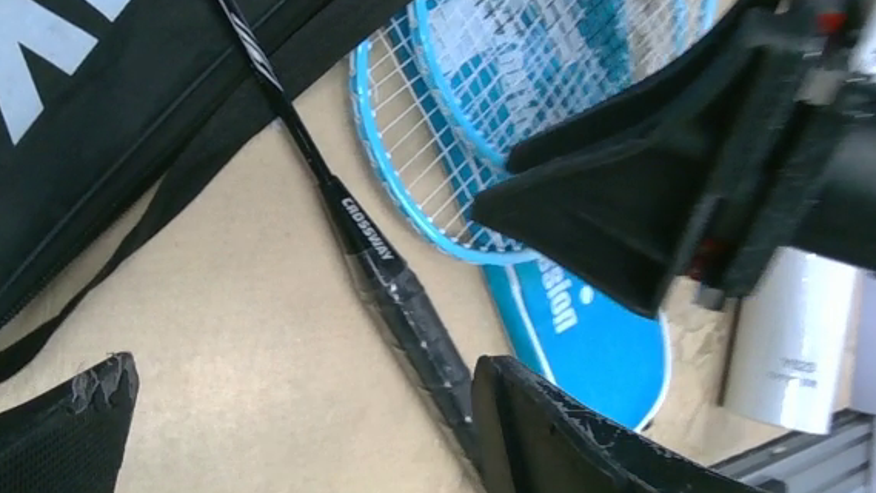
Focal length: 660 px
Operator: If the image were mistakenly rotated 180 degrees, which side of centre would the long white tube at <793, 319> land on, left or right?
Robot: left
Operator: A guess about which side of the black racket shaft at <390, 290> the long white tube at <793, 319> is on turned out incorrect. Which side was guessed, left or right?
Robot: left
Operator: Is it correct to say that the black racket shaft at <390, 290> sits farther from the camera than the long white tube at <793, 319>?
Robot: no
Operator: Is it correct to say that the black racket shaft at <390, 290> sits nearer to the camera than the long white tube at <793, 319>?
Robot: yes
